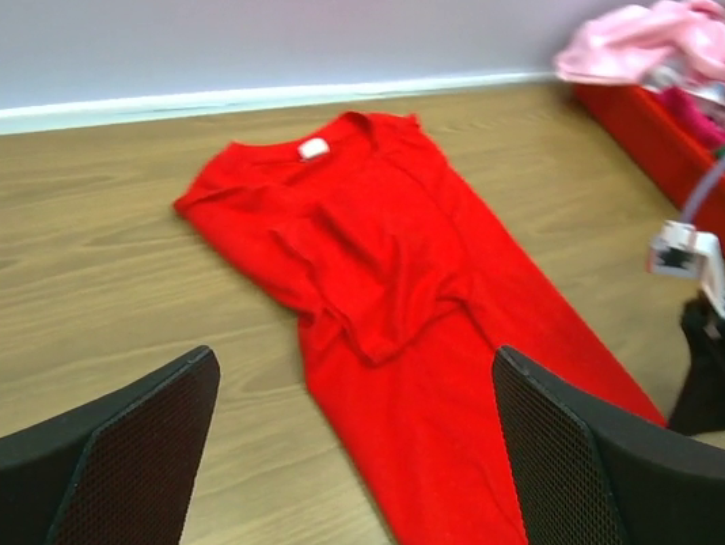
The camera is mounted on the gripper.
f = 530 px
1. Let me know the depth of the spot at pixel (346, 243).
Around 0.493 meters.
2. The spot at pixel (355, 515) is less than 0.9 meters from camera, true?
Yes
3. The spot at pixel (368, 292) vs the spot at pixel (105, 83), which is nearer the lens?
Going with the spot at pixel (368, 292).
